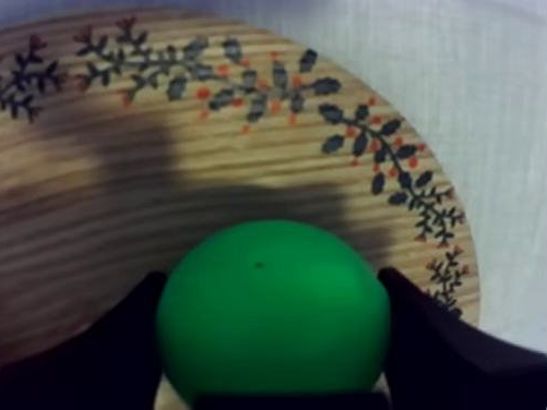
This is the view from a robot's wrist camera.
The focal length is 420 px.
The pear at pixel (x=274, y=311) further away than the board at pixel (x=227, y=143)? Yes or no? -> No.
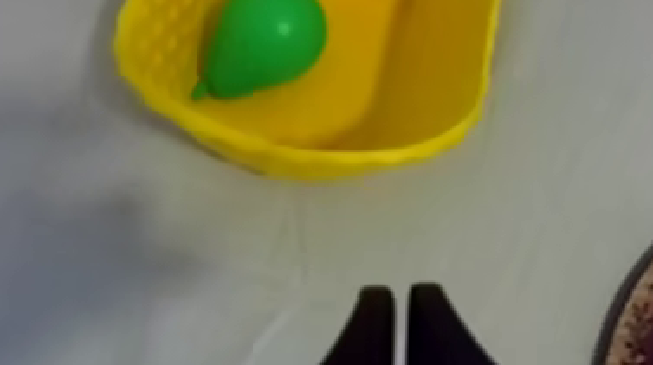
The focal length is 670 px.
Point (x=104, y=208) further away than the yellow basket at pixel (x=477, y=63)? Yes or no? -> Yes.
